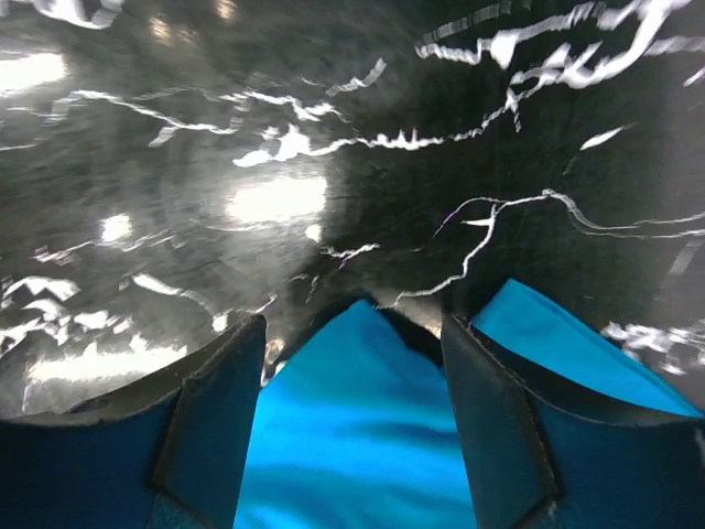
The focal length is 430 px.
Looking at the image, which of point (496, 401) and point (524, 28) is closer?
point (496, 401)

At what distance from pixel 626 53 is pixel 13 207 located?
223mm

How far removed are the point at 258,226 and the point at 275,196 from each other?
1.3 cm

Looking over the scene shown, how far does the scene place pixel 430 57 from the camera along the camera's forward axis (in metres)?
0.127

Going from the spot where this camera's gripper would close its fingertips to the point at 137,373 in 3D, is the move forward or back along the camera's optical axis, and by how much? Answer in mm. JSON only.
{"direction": "forward", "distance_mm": 45}

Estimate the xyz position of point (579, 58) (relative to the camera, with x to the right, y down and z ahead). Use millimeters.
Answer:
(63, -59, 121)

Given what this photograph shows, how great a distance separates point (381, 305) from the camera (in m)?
0.160

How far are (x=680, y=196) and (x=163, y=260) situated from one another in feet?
0.589

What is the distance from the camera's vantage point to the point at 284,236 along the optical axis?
156 millimetres

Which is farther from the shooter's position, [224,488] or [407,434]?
[407,434]

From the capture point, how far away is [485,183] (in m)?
0.138

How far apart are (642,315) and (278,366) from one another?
13.6cm

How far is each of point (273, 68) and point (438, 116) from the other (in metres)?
0.054

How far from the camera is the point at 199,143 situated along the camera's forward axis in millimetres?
149

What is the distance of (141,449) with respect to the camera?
0.066 meters

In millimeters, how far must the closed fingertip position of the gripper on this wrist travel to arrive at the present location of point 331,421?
39

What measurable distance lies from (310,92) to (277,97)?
11 mm

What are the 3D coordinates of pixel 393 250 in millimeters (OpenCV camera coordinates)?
(13, -6, 151)

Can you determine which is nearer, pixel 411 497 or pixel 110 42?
pixel 110 42

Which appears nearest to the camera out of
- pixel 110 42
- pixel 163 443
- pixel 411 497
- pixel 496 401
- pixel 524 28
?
pixel 163 443

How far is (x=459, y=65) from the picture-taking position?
0.127m

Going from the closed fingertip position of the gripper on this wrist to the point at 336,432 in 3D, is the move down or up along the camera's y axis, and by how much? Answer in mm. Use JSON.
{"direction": "down", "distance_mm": 42}

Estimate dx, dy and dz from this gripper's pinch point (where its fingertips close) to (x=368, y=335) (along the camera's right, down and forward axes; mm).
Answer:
(6, 4, 3)

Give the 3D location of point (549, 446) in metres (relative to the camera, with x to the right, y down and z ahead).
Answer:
(0.031, 0.028, 0.068)

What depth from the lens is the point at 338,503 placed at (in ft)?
0.557

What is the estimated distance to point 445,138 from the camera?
0.135 meters

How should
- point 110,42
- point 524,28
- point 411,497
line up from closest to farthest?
point 524,28, point 110,42, point 411,497
